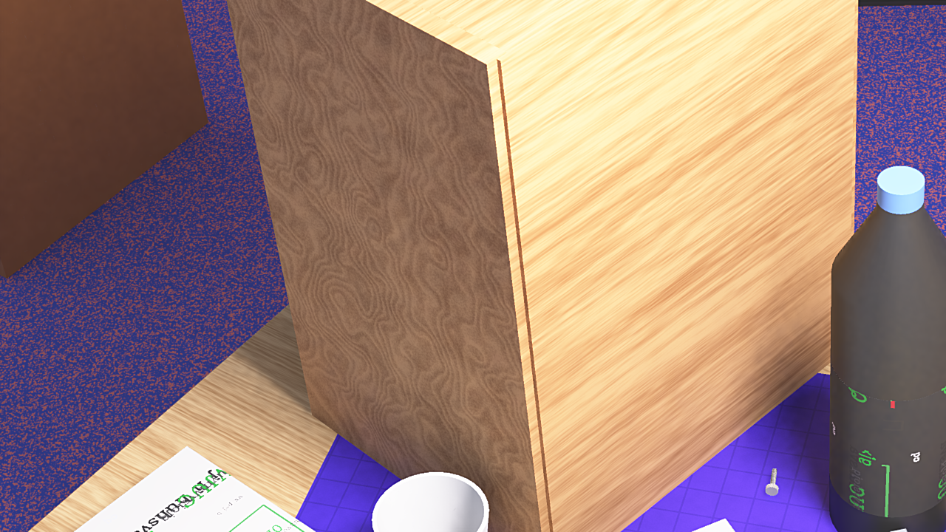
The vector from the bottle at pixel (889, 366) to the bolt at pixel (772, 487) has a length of 20 cm.
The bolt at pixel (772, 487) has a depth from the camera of 162 cm.
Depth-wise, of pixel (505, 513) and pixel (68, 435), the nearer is pixel (505, 513).
